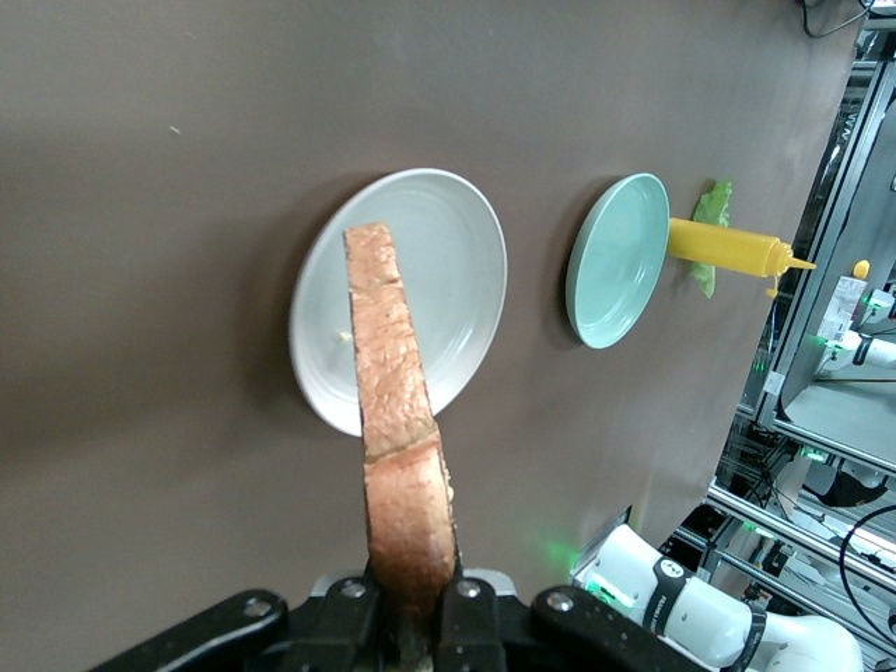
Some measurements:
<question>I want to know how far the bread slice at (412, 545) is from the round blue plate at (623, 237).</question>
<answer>It's about 57.3 centimeters.</answer>
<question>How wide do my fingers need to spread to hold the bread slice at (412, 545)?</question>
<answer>Maybe 1.7 centimeters.</answer>
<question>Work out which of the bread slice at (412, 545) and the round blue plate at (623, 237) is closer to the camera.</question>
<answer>The bread slice is the nearer one.</answer>
